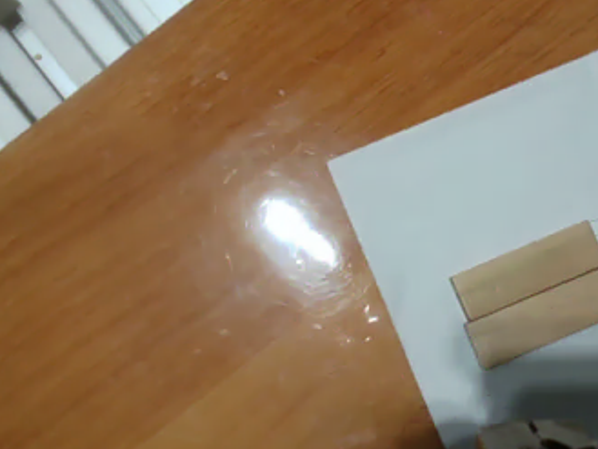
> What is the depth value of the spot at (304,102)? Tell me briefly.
The spot at (304,102) lies at roughly 432mm from the camera.
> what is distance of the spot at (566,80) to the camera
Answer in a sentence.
The z-distance from the camera to the spot at (566,80) is 419mm.
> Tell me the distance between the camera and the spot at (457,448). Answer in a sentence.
The distance from the camera to the spot at (457,448) is 408mm.
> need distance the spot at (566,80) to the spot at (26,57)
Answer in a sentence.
As the crow flies, the spot at (566,80) to the spot at (26,57) is 280mm.
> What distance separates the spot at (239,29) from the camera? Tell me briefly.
From the lens, the spot at (239,29) is about 439mm away.
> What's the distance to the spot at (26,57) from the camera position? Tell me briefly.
From the lens, the spot at (26,57) is about 450mm away.
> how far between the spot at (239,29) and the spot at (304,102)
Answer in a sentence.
The vector from the spot at (239,29) to the spot at (304,102) has a length of 51mm.
